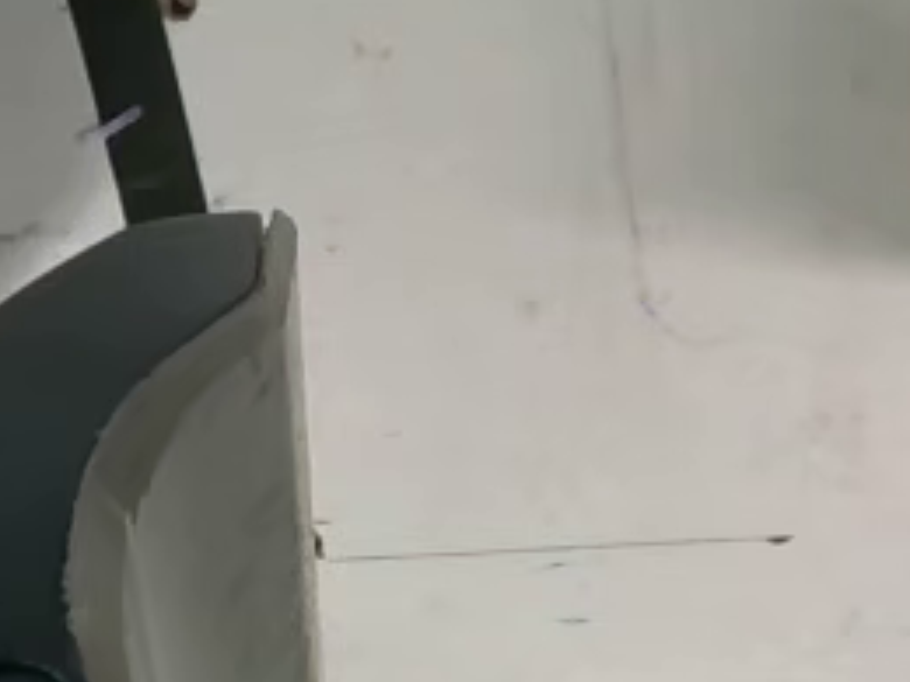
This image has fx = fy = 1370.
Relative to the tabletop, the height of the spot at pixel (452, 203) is 0.0 cm.
